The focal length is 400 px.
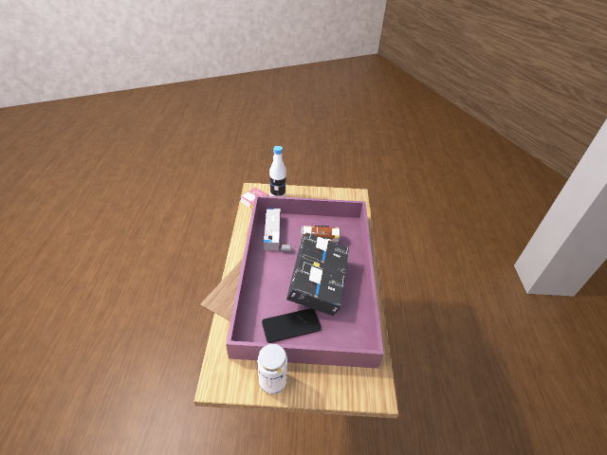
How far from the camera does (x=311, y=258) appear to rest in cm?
119.5

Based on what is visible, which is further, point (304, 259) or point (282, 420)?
point (282, 420)

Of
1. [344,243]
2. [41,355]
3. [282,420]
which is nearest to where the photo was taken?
[344,243]

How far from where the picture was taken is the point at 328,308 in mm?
1138

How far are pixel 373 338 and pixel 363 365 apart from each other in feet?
0.269

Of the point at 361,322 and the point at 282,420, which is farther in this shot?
the point at 282,420

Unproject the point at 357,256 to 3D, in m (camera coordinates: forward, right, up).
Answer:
(1.340, 0.181, -0.099)

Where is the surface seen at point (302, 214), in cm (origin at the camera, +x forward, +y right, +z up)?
(148.0, -0.5, 4.6)

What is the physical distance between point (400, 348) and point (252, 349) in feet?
3.993

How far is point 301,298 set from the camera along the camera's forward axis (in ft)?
3.692

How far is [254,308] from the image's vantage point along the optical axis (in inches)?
46.06

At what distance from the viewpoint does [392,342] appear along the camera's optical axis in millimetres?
2038

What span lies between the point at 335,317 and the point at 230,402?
37.2cm

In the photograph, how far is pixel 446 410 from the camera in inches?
70.95

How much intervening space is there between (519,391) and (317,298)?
1370 millimetres

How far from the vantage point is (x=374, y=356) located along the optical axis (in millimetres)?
1016

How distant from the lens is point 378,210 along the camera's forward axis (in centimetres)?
278.0
